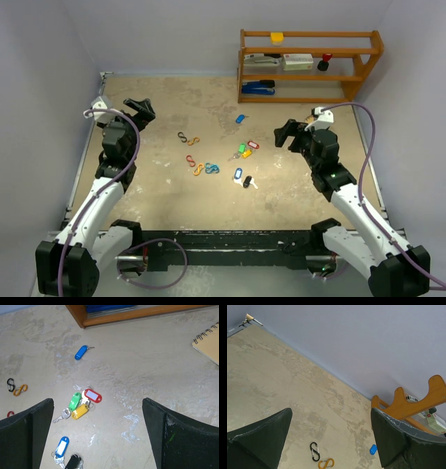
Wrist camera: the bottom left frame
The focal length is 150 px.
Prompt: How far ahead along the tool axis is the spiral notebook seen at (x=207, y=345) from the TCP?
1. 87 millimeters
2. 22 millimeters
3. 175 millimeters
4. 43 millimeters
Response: 3

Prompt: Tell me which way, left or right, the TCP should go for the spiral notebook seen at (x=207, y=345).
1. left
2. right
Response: 2

